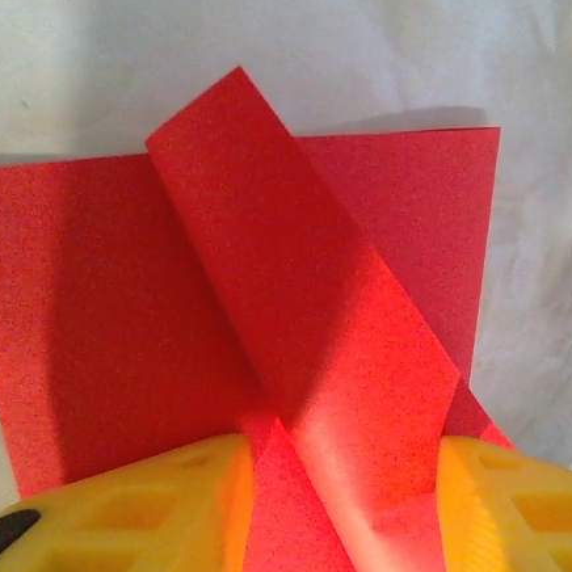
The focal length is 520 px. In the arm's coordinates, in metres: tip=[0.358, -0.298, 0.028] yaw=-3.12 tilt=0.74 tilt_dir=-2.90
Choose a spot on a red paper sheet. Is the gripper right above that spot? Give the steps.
Red paper sheet: pixel (104, 306)
Spot straight below the gripper: (343, 460)
Gap right in the image: about -0.034 m
Gap up in the image: about 0.036 m
Image right, in the arm's axes = (cos(yaw), sin(yaw)) = (cos(-3.12), sin(-3.12)) = (-1.000, -0.022)
Image up, in the arm's axes = (-sin(yaw), cos(yaw)) = (0.022, -1.000)
Move = gap right * image right + gap up * image up = -0.034 * (-1.000, -0.022) + 0.036 * (0.022, -1.000) = (0.035, -0.035) m
Goal = tip + move = (0.358, -0.298) + (0.035, -0.035) = (0.393, -0.333) m
Distance to move = sqrt(0.035^2 + (-0.035)^2) = 0.049 m
Lined up (within 0.02 m)? 0.049 >= 0.02, so no
